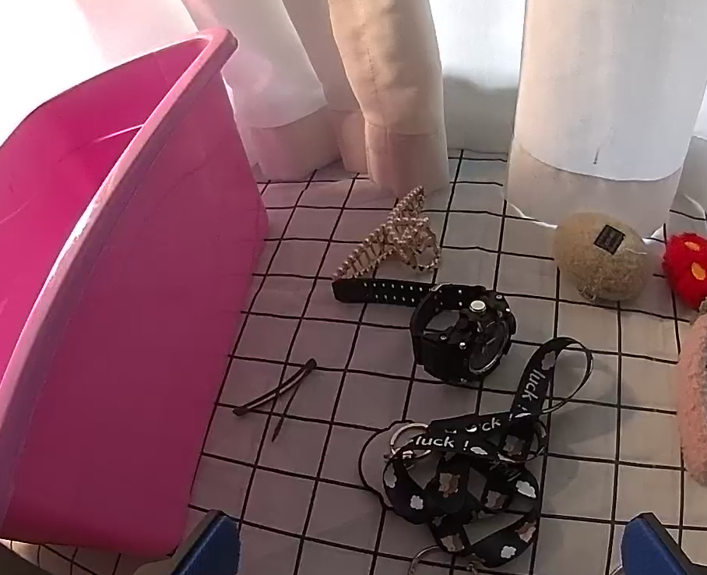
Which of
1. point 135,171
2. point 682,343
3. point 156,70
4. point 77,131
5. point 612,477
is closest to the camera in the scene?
point 135,171

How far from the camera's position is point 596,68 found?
24.1cm

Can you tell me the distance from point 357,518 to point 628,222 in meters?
0.292

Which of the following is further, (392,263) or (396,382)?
(392,263)

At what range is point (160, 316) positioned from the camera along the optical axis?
0.874 feet

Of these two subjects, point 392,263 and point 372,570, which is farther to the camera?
point 392,263

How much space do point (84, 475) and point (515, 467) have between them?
0.240 m

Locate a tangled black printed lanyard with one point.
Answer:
[471, 468]

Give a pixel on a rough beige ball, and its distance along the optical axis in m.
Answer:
(603, 254), 0.294 m

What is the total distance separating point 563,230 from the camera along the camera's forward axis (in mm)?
322

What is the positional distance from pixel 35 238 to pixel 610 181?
487 millimetres

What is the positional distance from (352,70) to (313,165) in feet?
0.448

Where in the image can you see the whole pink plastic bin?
[66, 343]

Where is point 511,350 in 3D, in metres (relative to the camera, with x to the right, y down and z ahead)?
(0.107, 0.041, 0.311)

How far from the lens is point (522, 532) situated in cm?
23.5

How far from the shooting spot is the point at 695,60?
0.744 ft

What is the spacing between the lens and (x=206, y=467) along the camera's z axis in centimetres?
31.1

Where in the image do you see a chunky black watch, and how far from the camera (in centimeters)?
(463,332), 27.3 centimeters

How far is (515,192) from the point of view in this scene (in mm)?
366

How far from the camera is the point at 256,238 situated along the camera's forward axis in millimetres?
406

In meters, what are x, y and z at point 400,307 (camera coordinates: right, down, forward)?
(0.034, 0.014, 0.351)
